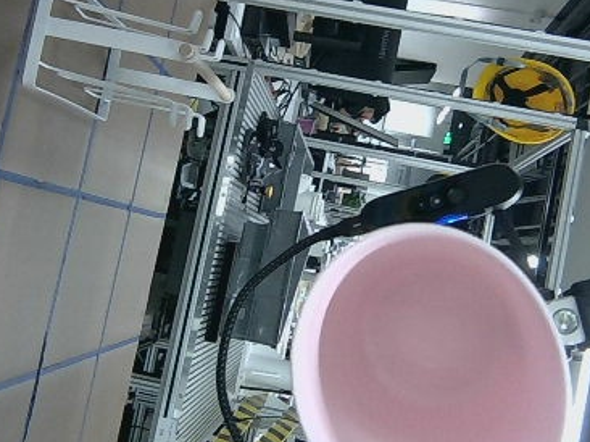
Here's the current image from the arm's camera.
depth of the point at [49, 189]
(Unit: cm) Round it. 91
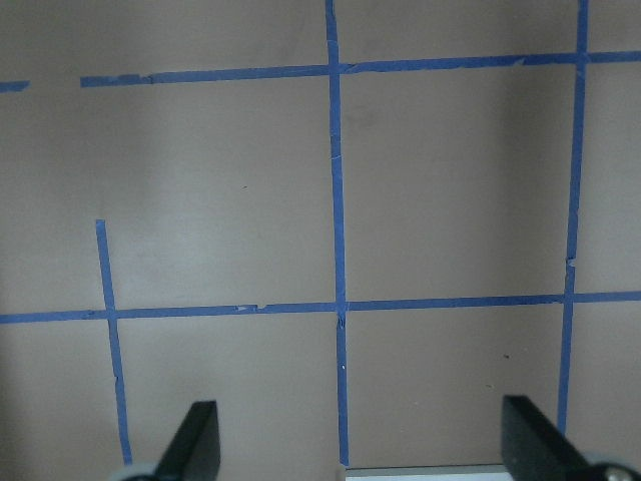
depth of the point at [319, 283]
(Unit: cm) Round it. 49
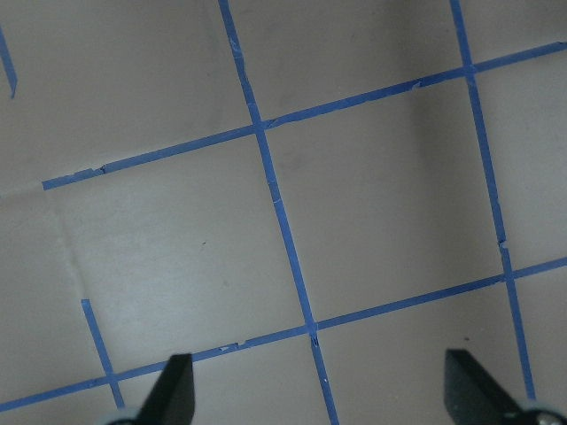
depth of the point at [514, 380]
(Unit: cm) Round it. 50
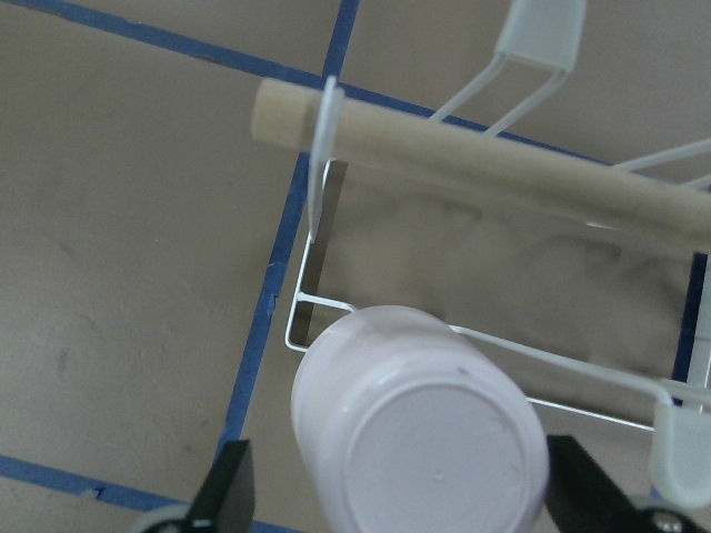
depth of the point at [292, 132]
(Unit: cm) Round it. 11
